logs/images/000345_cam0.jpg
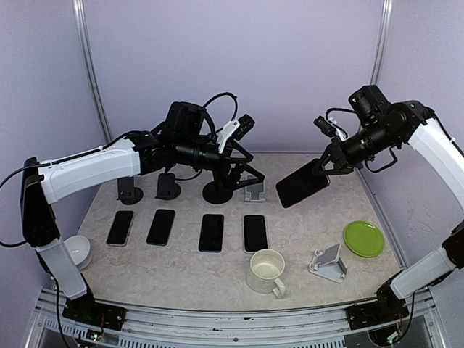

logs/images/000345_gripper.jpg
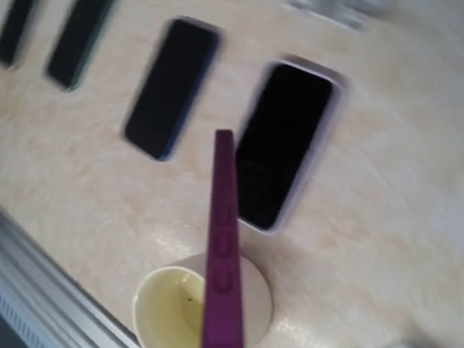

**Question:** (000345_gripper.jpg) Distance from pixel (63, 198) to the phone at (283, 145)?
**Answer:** 29.6cm.

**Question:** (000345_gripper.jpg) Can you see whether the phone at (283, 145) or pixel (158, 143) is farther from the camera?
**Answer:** Pixel (158, 143).

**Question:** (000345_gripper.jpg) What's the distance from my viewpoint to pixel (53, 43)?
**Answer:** 54.9cm.

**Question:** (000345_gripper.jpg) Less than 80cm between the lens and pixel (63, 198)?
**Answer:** Yes.

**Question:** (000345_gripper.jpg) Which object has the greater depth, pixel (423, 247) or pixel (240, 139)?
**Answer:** Pixel (240, 139).

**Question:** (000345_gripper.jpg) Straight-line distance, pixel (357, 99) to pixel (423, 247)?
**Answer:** 13.6cm.

